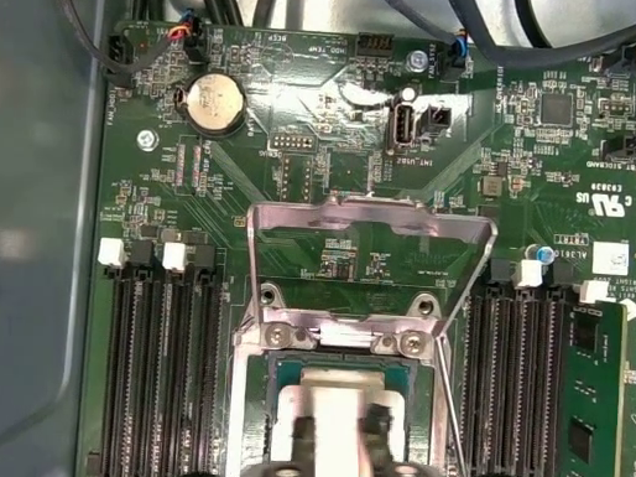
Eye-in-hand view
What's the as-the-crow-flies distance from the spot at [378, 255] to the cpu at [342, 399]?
5.0 centimeters
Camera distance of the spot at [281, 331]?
16.7 centimeters
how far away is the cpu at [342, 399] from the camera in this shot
16.3 centimeters
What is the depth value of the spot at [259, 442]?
17.0 centimeters
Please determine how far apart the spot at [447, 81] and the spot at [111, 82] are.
12.1 centimeters
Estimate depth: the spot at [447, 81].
17.8 centimeters
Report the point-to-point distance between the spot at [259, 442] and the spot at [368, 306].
6.1 centimeters
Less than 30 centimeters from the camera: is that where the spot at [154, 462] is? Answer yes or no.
yes
